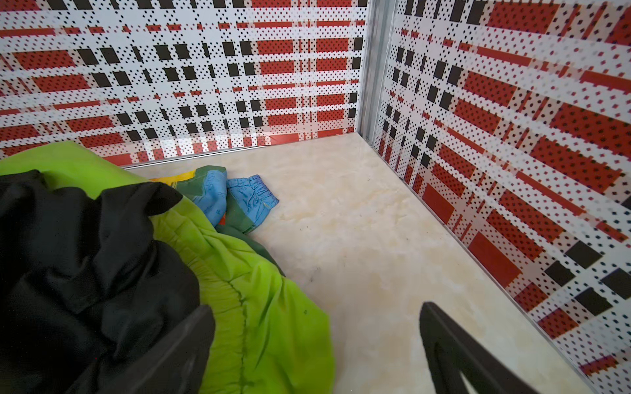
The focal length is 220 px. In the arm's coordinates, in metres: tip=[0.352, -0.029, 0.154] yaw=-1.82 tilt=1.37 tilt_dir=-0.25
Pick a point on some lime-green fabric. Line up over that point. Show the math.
Lime-green fabric: pixel (266, 307)
Where the gripper would land: below the image
Error right in the image ≈ -0.042 m
Error up in the image ≈ 0.047 m
Image right, in the arm's axes = (cos(yaw), sin(yaw)) = (cos(-1.82), sin(-1.82)) = (-0.247, -0.969)
Image up, in the arm's axes = (-sin(yaw), cos(yaw)) = (0.969, -0.247)
Move = error right * image right + error up * image up = -0.042 * (-0.247, -0.969) + 0.047 * (0.969, -0.247) = (0.056, 0.029) m
New position = tip + move = (0.352, -0.029) + (0.056, 0.029) = (0.408, 0.000) m
Length of the move = sqrt(0.056^2 + 0.029^2) = 0.063 m
Already lined up (within 0.02 m)? 0.063 >= 0.02, so no
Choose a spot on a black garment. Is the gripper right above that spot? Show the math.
Black garment: pixel (85, 255)
Where the gripper would land: below the image
Error right in the image ≈ -0.135 m
Error up in the image ≈ 0.039 m
Image right, in the arm's axes = (cos(yaw), sin(yaw)) = (cos(-1.82), sin(-1.82)) = (-0.247, -0.969)
Image up, in the arm's axes = (-sin(yaw), cos(yaw)) = (0.969, -0.247)
Move = error right * image right + error up * image up = -0.135 * (-0.247, -0.969) + 0.039 * (0.969, -0.247) = (0.071, 0.121) m
New position = tip + move = (0.352, -0.029) + (0.071, 0.121) = (0.423, 0.092) m
Length of the move = sqrt(0.071^2 + 0.121^2) = 0.140 m
Lined up (within 0.02 m)? 0.140 >= 0.02, so no
